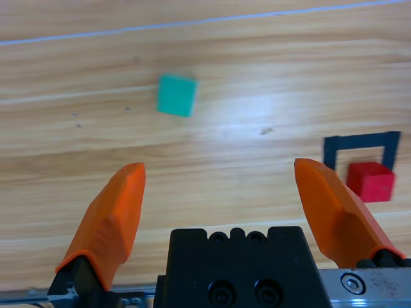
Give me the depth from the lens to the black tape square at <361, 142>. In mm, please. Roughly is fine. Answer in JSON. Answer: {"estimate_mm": 339}
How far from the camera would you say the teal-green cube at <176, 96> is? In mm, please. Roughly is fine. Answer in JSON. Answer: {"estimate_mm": 279}
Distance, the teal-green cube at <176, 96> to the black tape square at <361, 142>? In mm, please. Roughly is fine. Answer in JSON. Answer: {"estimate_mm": 254}
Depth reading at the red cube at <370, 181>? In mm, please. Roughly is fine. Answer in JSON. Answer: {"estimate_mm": 316}
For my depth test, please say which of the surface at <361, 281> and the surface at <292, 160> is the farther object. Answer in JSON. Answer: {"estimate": "surface at <292, 160>"}
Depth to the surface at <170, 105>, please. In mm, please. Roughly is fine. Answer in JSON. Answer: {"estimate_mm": 282}
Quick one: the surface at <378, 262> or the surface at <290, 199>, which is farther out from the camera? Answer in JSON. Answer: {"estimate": "surface at <290, 199>"}
